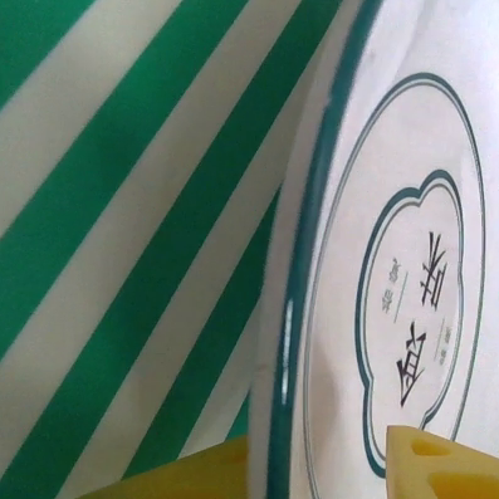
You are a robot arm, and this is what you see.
Q1. Figure out the three-component gripper-frame offset to the plate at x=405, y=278. In inches, please. Use a full sentence.
A1. The move that takes the tool tip to the plate, in its own frame, is 0.8 inches to the right, 0.6 inches up and 1.8 inches forward.

